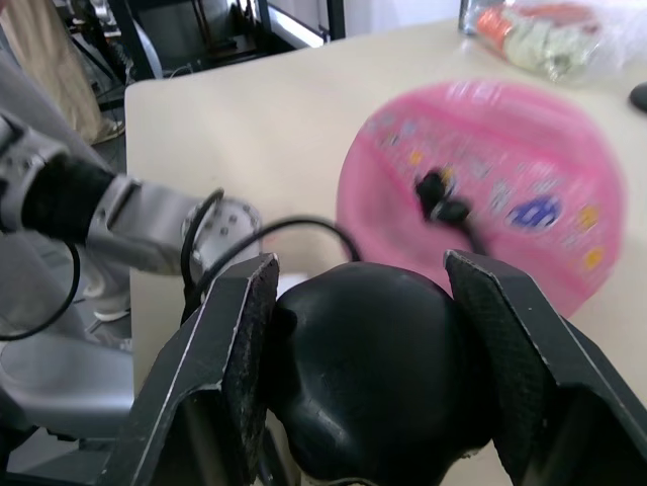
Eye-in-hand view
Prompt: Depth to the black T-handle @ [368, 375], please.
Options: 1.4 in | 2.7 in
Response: 2.7 in

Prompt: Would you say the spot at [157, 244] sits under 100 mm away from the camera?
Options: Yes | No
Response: No

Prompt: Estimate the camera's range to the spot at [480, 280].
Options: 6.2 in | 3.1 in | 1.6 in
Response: 3.1 in

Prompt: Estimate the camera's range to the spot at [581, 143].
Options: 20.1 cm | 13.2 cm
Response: 20.1 cm

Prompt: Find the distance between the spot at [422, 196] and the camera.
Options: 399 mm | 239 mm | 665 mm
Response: 239 mm

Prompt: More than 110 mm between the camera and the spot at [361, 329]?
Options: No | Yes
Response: No

